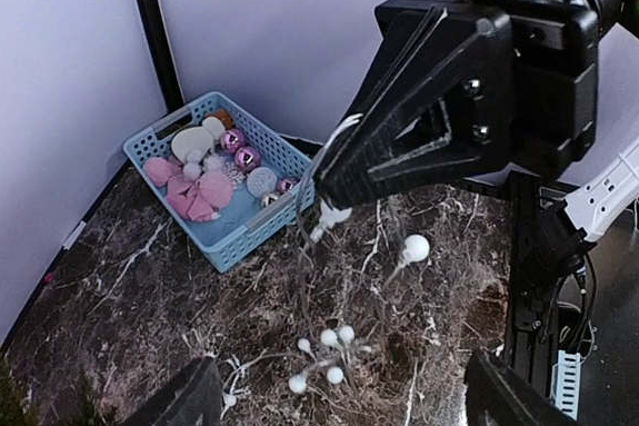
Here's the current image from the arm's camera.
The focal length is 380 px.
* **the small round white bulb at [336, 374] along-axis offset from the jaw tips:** 23.4 cm
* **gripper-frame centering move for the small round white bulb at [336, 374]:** left by 0.3 cm; down by 31.9 cm
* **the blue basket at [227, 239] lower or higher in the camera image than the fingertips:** higher
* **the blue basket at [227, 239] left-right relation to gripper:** left
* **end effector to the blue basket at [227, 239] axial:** 33.7 cm
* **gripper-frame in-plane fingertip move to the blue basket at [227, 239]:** left by 14.4 cm; down by 18.2 cm
